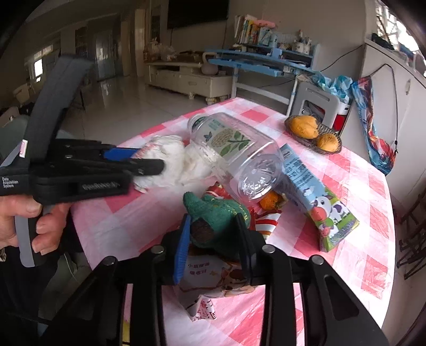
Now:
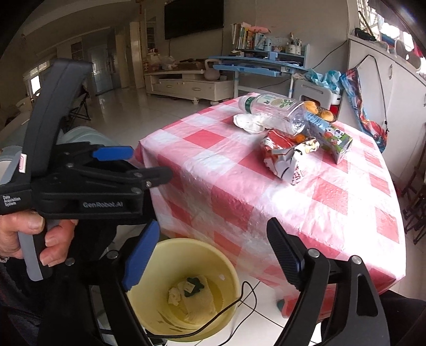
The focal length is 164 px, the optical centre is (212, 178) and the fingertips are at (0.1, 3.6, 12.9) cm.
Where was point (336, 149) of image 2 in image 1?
[323, 223]
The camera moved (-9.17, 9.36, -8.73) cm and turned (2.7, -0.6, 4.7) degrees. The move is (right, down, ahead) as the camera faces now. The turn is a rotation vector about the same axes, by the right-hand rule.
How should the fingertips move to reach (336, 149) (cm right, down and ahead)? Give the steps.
Same point in image 1: (323, 223)
Lens distortion: too large to triangulate
Depth by eye ≈ 21.4 cm
Right of the camera ≈ 20.8 cm
Down from the camera ≈ -4.9 cm
Offset = (right, down, depth) - fingertips = (20.8, -4.9, 21.4) - (0.1, 3.6, 12.9) = (20.7, -8.5, 8.5) cm
If I closed now, would that point be between the fingertips? no
